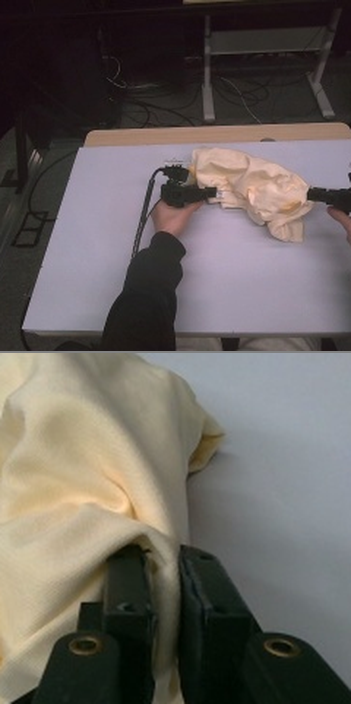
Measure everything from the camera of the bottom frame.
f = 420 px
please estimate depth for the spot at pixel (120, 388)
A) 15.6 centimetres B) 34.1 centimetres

A) 15.6 centimetres

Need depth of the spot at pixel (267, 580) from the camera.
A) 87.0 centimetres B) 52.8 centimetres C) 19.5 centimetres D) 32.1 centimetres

C) 19.5 centimetres

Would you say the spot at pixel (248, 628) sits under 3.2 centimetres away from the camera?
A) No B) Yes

A) No

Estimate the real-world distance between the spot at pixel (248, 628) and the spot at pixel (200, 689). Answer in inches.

0.6 inches

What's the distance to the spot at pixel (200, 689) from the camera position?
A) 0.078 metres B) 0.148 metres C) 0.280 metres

A) 0.078 metres

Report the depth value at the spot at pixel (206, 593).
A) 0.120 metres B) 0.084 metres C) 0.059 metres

B) 0.084 metres

